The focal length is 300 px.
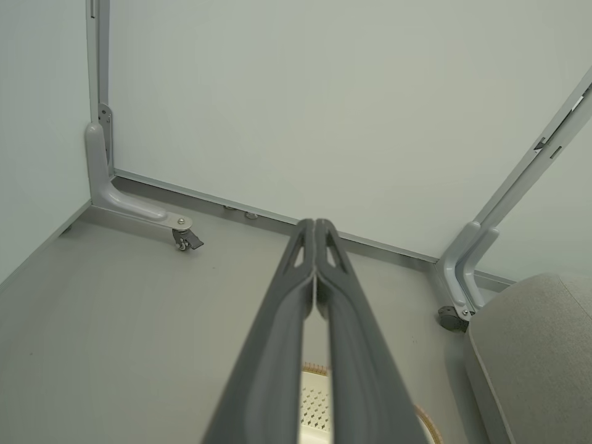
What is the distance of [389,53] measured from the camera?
57.7 centimetres

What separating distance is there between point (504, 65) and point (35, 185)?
0.875 meters

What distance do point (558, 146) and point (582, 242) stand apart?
363mm

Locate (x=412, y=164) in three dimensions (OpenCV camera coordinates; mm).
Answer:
(281, -137, 717)

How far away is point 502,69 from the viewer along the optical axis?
0.586 meters

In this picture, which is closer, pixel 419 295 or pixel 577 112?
pixel 577 112

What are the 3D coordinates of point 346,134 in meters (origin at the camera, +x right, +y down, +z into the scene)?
(0.114, -0.197, 0.677)

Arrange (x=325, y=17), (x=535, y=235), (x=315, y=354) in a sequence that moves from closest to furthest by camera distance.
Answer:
(x=325, y=17) < (x=315, y=354) < (x=535, y=235)

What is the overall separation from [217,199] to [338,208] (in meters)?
0.316

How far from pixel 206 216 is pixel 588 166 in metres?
0.985

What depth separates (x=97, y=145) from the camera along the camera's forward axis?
0.569m

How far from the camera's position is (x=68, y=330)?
517 millimetres

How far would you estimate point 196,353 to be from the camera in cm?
55.5

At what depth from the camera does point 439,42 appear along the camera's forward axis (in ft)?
1.842

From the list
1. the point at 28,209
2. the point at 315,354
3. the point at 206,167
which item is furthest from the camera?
the point at 206,167

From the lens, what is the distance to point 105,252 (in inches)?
25.73

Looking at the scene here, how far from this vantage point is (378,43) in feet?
1.855

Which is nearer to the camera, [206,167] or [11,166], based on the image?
[11,166]

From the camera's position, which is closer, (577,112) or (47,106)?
(47,106)

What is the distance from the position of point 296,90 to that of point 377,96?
0.564 feet

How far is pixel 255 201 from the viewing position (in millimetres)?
791

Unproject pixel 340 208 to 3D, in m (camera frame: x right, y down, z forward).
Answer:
(0.117, -0.035, 0.797)

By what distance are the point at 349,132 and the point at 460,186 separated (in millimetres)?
327
